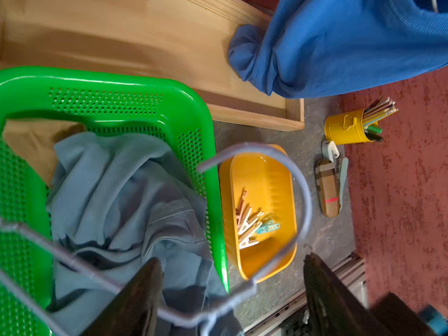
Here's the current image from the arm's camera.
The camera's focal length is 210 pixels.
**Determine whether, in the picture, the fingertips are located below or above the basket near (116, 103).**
below

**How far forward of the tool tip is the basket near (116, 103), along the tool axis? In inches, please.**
9.2in

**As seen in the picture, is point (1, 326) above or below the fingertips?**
below

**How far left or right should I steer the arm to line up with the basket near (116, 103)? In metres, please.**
0.169m left

